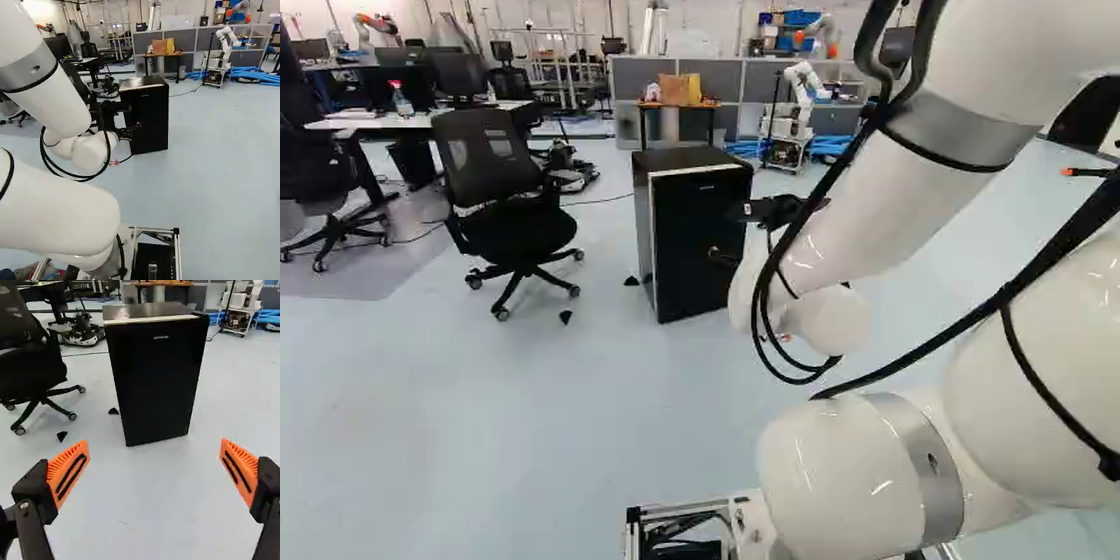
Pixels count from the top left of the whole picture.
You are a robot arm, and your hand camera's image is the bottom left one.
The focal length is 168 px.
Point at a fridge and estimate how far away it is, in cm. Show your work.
Pixel: (153, 376)
Edges: (113, 375), (202, 360)
Size in pixels = sqrt((202 - 113)**2 + (375 - 360)**2) = 90 px
Physical size ~ 44.7 cm
Depth = focal length * physical size / size in pixels = 168 * 44.7 / 90 = 83.4 cm
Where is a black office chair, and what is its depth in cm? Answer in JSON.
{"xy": [10, 337], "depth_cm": 102.6}
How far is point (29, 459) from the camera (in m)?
1.100
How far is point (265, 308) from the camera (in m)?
3.247
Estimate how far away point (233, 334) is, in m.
2.897
